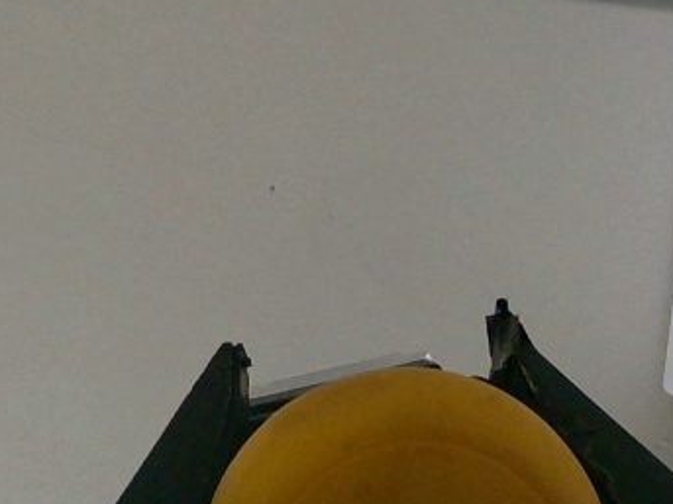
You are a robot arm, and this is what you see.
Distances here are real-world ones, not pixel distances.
Now find how far pixel <630, 234> is from pixel <611, 367>. Reply in plain English. Approximately 13.5 centimetres.
Now find how far pixel <558, 436> is from pixel <332, 442>. Reply in plain English. Approximately 2.2 centimetres.
Now find how far pixel <546, 259> is from pixel <505, 283>. Reply in plain English. Approximately 4.8 centimetres.
